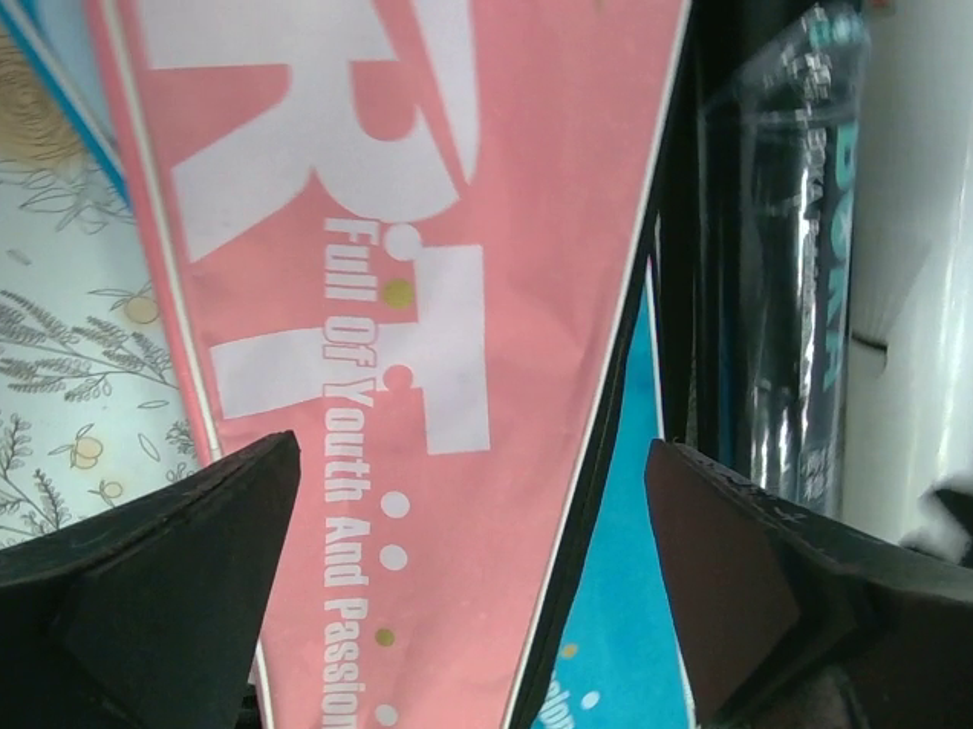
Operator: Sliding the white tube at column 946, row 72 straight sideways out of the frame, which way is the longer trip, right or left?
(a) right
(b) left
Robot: (b) left
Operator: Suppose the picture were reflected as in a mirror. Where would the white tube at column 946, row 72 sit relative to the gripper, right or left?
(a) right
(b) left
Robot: (b) left
